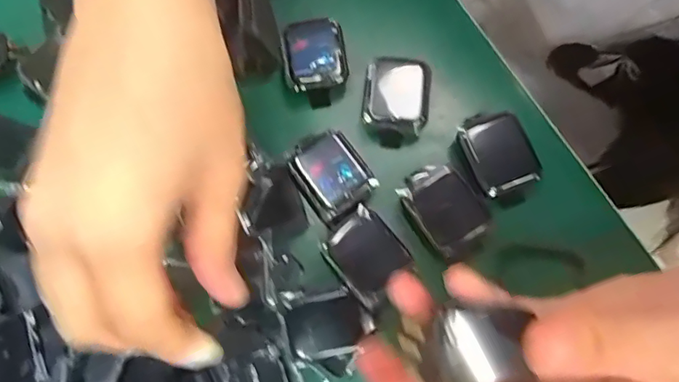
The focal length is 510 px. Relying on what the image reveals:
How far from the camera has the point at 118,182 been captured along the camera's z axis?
0.483 ft

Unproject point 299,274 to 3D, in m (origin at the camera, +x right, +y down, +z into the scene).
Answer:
(-0.021, 0.045, 0.276)

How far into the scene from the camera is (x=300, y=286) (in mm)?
273

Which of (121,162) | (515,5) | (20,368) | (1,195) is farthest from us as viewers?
(515,5)

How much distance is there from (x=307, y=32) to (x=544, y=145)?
6.14 inches

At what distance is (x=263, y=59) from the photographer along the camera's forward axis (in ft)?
0.72

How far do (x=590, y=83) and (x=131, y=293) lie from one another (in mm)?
309

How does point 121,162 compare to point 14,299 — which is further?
point 14,299

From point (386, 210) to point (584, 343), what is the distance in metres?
0.14

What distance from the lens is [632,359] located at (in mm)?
161

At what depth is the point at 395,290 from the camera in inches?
7.32

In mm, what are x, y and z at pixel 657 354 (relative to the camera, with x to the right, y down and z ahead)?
(97, 50, 160)

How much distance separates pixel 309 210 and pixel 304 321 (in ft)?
0.19

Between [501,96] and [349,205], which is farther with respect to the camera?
[501,96]

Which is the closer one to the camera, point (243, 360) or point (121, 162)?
point (121, 162)

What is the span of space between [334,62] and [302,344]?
156 millimetres

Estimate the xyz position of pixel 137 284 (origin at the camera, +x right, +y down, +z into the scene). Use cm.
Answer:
(-6.2, 2.8, 15.6)

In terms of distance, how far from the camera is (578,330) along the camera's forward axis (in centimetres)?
16.5

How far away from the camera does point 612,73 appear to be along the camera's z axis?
0.32 meters

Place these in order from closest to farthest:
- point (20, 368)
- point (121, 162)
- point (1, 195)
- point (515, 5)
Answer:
point (121, 162) < point (20, 368) < point (1, 195) < point (515, 5)

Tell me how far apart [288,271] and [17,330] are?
0.14 metres

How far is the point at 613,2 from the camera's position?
254 mm

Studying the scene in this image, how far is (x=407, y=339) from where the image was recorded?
0.601 feet
